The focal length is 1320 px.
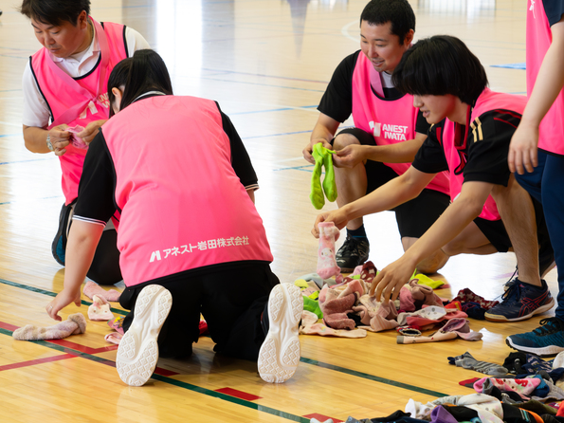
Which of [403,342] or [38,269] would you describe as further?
[38,269]

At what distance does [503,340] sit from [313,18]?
36.4 feet

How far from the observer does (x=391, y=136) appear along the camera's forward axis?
478cm

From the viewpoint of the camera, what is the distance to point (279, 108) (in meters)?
8.47

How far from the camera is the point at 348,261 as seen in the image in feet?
15.9

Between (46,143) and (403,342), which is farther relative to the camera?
(46,143)

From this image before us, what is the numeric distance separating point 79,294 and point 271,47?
843 centimetres

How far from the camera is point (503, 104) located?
3.89 m

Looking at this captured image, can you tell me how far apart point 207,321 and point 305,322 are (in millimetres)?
507

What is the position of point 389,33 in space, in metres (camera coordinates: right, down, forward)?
(0.36, -0.60, 4.45)

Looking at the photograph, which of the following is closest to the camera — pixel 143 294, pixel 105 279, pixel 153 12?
pixel 143 294

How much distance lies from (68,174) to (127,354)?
1.46 metres

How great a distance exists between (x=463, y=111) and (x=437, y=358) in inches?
29.8

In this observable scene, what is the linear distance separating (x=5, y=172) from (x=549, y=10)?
3.71 m

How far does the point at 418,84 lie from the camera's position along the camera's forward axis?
388 cm

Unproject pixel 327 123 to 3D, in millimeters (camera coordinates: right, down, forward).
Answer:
(168, -325, 4878)

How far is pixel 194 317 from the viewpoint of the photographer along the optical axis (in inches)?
141

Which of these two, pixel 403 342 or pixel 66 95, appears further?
pixel 66 95

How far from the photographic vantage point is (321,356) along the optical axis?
148 inches

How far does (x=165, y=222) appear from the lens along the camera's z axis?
3.39 metres

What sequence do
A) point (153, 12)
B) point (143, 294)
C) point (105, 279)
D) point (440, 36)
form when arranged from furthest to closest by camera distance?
1. point (153, 12)
2. point (105, 279)
3. point (440, 36)
4. point (143, 294)

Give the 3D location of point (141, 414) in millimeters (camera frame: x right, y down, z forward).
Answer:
(-343, 497, 3219)

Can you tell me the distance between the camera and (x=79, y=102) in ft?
15.3
